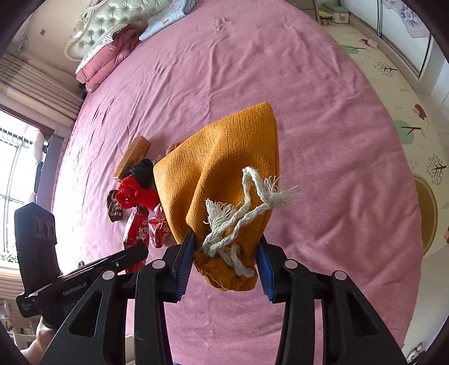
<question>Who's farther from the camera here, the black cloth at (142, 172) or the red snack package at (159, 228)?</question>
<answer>The black cloth</answer>
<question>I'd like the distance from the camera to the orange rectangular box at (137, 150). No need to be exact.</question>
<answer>0.38 metres</answer>
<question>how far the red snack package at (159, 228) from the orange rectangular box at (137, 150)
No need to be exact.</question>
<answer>0.21 metres</answer>
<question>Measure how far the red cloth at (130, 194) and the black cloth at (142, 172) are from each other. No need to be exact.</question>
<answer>0.06 metres</answer>
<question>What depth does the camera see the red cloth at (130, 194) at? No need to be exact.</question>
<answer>0.32 metres</answer>
